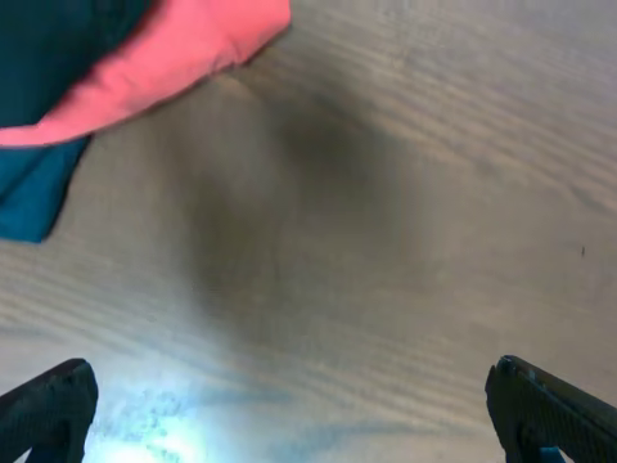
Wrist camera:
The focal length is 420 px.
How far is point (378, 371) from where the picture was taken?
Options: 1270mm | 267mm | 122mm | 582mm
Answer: 267mm
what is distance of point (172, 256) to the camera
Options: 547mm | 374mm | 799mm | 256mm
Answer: 256mm
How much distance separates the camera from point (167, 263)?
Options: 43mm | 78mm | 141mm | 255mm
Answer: 255mm
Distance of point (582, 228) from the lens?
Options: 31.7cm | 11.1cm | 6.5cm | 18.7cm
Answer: 31.7cm
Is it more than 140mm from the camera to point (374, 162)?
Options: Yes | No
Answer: Yes
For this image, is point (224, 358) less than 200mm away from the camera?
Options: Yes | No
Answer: No
